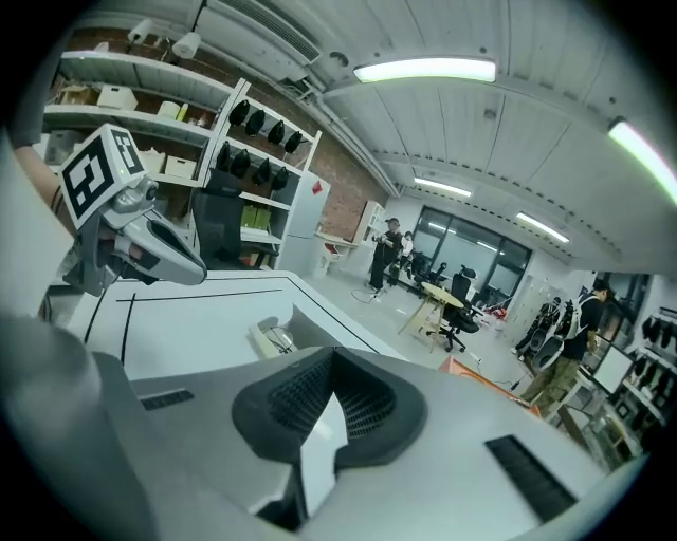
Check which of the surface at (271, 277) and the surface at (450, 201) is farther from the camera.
The surface at (450, 201).
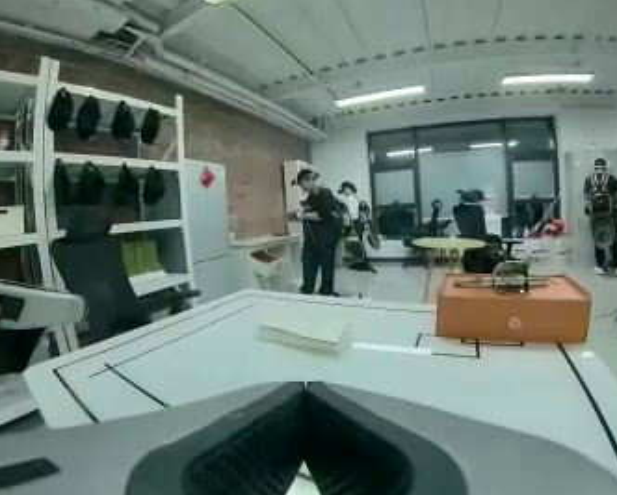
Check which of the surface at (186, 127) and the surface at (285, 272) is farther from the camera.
The surface at (285, 272).
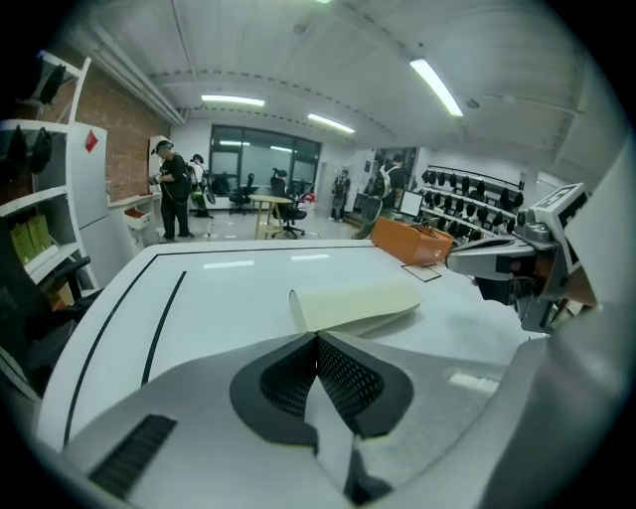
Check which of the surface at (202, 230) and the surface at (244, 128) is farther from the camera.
The surface at (244, 128).
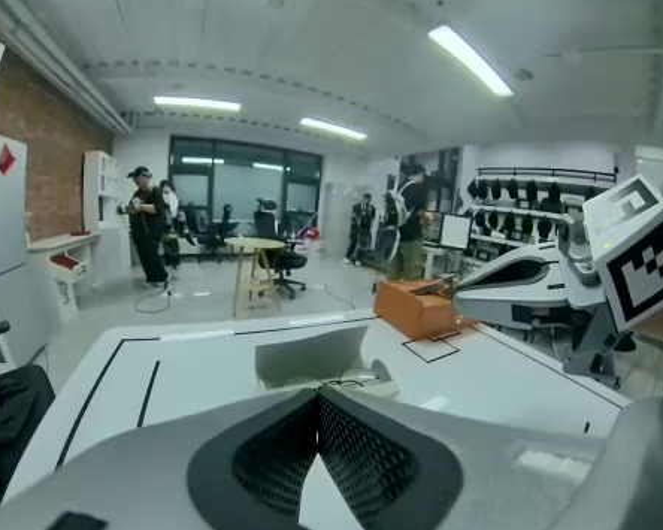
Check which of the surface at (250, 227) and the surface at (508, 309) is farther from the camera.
The surface at (250, 227).
